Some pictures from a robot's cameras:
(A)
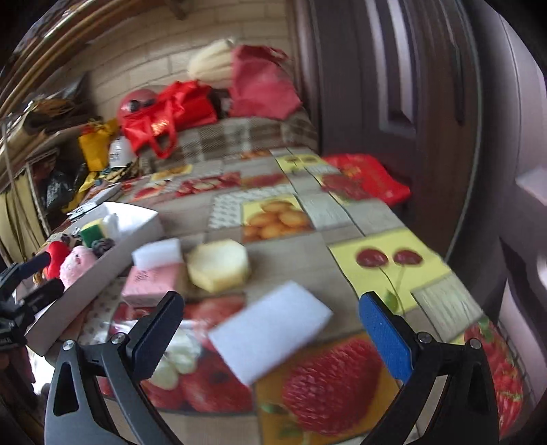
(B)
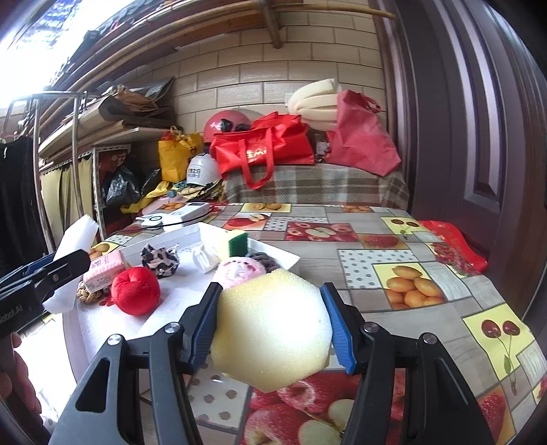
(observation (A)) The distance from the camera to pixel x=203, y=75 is 26in.
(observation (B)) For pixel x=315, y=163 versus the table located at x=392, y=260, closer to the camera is the table located at x=392, y=260.
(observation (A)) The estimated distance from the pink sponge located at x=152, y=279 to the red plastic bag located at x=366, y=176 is 27in.
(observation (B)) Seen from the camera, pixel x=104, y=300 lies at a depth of 9in.
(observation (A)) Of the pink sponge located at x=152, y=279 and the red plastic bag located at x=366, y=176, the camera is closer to the pink sponge.
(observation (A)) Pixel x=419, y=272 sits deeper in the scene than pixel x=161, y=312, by 4in.
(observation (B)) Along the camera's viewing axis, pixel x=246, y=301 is 4in out.
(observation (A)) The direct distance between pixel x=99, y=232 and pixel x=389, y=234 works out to 17in.
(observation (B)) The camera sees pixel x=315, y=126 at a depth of 33in.
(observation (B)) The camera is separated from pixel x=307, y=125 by 32in.
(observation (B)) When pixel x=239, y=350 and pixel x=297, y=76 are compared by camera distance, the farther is pixel x=297, y=76.
